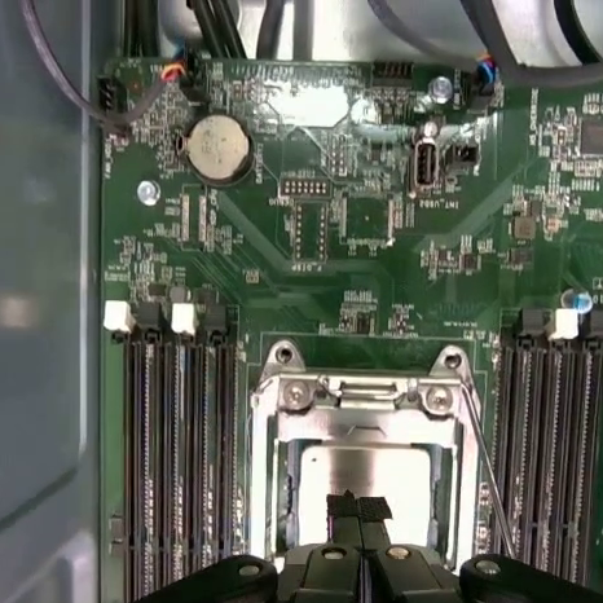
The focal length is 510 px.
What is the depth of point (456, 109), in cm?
16.4
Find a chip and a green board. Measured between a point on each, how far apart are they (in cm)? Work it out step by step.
Chip: at (598, 132), depth ≈ 16.3 cm
Green board: at (330, 258), depth ≈ 16.8 cm
Gap across the image ≈ 9.5 cm
Depth gap = 16.8 - 16.3 = 0.5 cm
Straight-line distance = √(gap across the image² + depth gap²) = √(9.5² + 0.5²) = 9.5 cm
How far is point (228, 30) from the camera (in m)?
0.174
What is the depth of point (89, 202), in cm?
16.4
